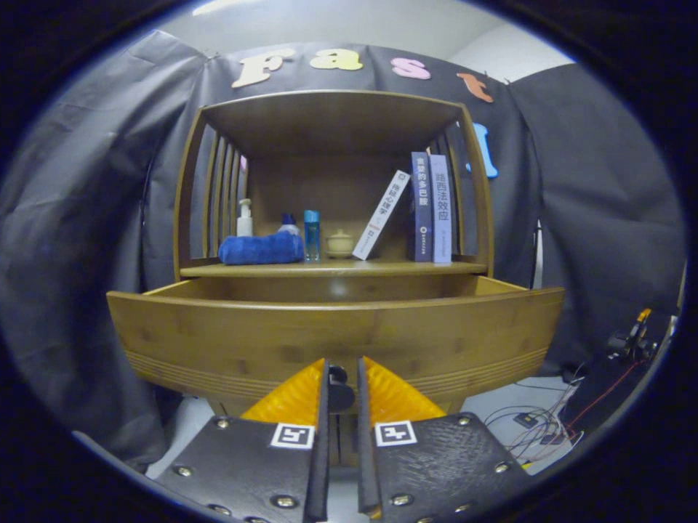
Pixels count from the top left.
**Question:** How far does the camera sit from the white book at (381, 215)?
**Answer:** 53.8 centimetres

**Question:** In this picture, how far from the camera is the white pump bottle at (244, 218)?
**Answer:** 59.4 centimetres

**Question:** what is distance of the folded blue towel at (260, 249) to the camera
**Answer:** 44.2 centimetres

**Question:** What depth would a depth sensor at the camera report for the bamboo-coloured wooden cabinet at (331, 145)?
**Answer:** 61.3 centimetres

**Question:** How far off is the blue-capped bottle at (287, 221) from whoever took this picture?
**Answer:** 64.3 centimetres

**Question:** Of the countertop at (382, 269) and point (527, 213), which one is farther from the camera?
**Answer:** point (527, 213)

